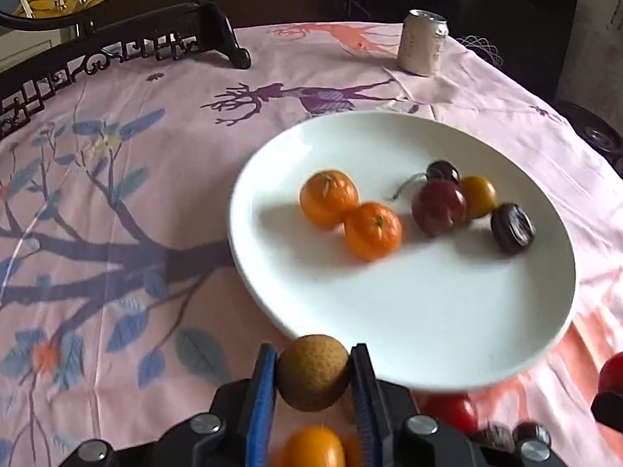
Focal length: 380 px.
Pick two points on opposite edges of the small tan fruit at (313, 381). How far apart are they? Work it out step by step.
Real size ~ 2.6 cm
Edges: (313, 334), (313, 412)
Size in the image = 412 - 334 = 78 px
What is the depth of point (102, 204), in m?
0.281
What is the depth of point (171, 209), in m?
0.276
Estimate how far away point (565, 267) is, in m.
0.227
